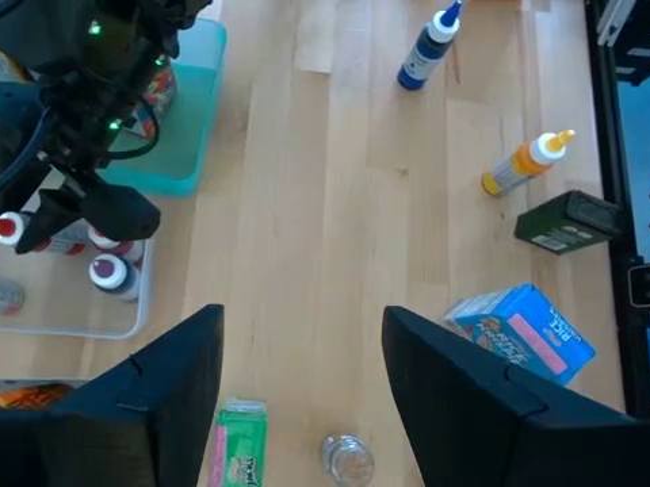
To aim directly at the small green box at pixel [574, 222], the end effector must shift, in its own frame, down.
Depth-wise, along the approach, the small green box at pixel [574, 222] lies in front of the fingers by 303 mm.
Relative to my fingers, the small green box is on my right.
